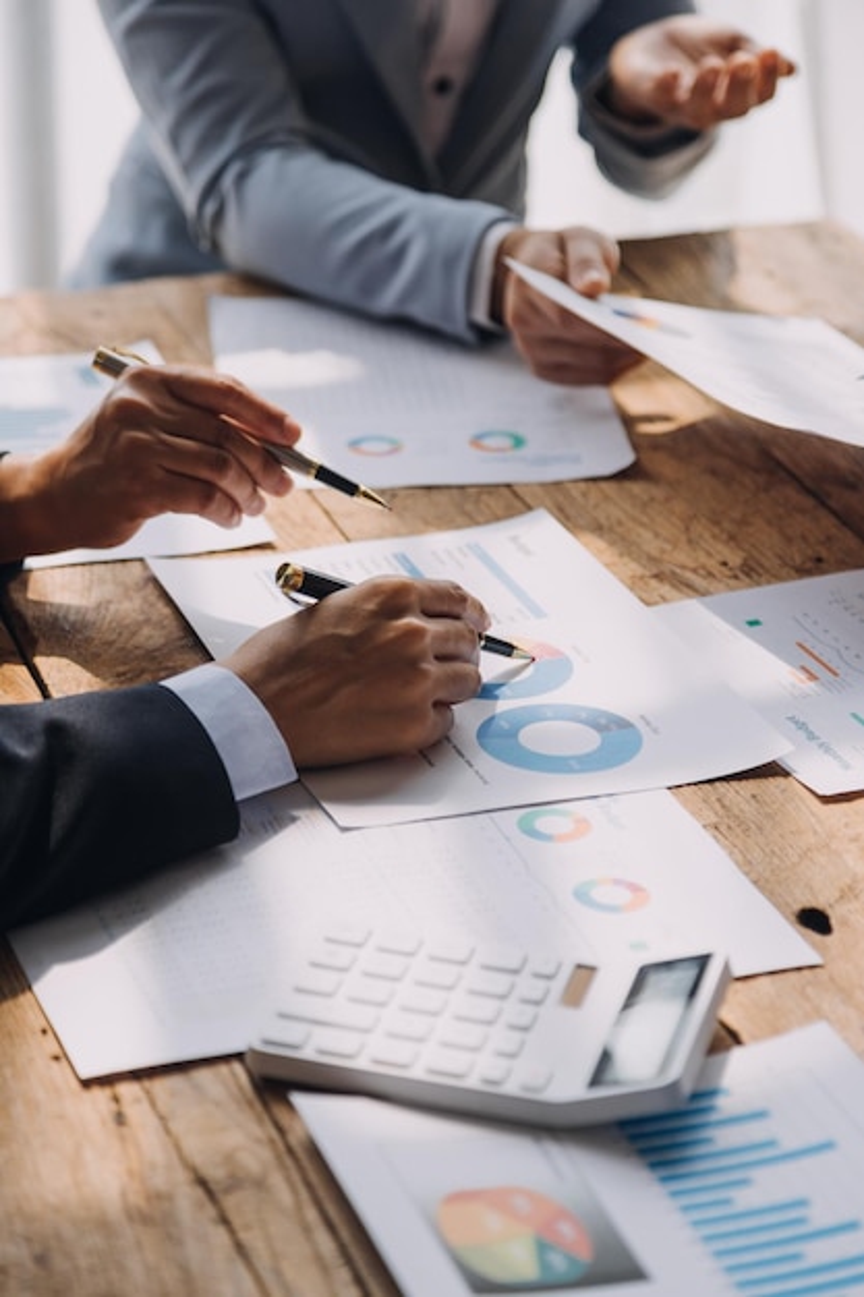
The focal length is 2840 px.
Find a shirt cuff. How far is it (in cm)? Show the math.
Position in the image: (237, 728)
Edge pixels: (193, 670), (278, 786)
Apparent size = sqrt((278 - 193)**2 + (786 - 670)**2) = 144 px
Real size ~ 5.5 cm
Distance from the camera = focal length * real size / apparent size = 2840 * 5.5 / 144 = 108.5 cm
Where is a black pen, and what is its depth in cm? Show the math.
Position in the image: (278, 452)
Edge pixels: (96, 351), (388, 508)
Apparent size = sqrt((388 - 96)**2 + (508 - 351)**2) = 332 px
Real size ~ 14.9 cm
Distance from the camera = focal length * real size / apparent size = 2840 * 14.9 / 332 = 127.5 cm
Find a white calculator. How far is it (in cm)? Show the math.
Position in the image: (492, 1028)
Edge pixels: (268, 1016), (711, 1032)
Apparent size = sqrt((711 - 268)**2 + (1032 - 1016)**2) = 443 px
Real size ~ 14.8 cm
Distance from the camera = focal length * real size / apparent size = 2840 * 14.8 / 443 = 94.9 cm
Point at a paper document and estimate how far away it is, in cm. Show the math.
Position in the image: (396, 879)
Edge pixels: (23, 966), (726, 860)
Apparent size = sqrt((726 - 23)**2 + (966 - 860)**2) = 711 px
Real size ~ 25.5 cm
Distance from the camera = focal length * real size / apparent size = 2840 * 25.5 / 711 = 101.9 cm
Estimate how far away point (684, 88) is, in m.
1.573
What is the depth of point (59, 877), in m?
1.015
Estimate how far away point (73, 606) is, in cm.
122.7
